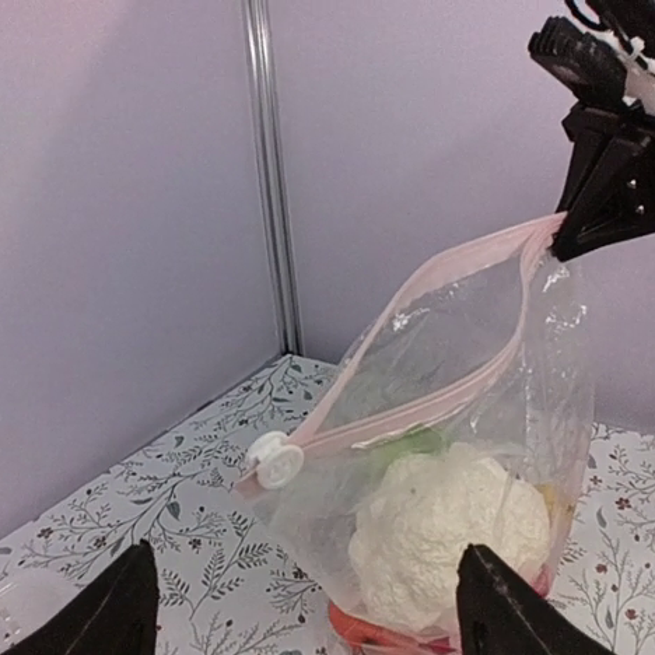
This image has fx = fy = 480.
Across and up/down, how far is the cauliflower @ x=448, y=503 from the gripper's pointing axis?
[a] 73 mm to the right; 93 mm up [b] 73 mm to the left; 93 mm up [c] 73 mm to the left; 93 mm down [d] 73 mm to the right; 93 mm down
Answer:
[d] 73 mm to the right; 93 mm down
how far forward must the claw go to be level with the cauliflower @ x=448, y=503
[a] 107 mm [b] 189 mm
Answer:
[a] 107 mm
